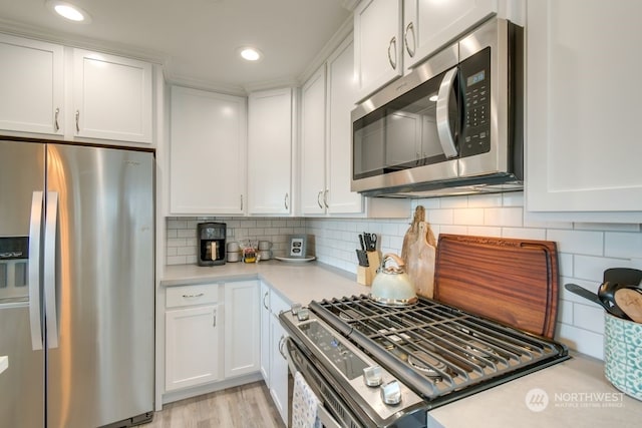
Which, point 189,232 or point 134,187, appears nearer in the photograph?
point 134,187

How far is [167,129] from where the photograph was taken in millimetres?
2314

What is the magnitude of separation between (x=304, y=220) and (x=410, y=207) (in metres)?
1.59

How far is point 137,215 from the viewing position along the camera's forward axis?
183cm

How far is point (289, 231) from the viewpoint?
3021 millimetres

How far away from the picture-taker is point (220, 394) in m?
2.22

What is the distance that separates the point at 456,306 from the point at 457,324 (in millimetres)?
224

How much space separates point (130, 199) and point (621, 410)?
2224 mm

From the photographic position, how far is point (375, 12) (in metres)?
1.31

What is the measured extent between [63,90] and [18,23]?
1.22 feet

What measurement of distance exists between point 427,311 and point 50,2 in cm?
235

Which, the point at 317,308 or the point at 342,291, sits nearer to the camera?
the point at 317,308

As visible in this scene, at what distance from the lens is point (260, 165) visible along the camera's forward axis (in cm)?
251

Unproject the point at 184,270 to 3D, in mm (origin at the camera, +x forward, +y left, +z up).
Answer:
(2363, 1089, -447)

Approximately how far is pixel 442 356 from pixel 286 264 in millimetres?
1901

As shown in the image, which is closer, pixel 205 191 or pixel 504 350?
pixel 504 350

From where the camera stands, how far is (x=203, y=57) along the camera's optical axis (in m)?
2.05

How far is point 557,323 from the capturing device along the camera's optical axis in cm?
101

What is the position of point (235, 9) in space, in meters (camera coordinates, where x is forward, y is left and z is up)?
(1.55, 0.45, 1.07)

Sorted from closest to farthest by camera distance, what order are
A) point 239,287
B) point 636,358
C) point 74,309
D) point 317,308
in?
point 636,358
point 317,308
point 74,309
point 239,287

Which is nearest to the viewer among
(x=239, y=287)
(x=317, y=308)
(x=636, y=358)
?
(x=636, y=358)

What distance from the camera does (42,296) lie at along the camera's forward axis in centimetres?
159

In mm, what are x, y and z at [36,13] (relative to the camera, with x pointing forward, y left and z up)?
(1582, 1514, 1068)
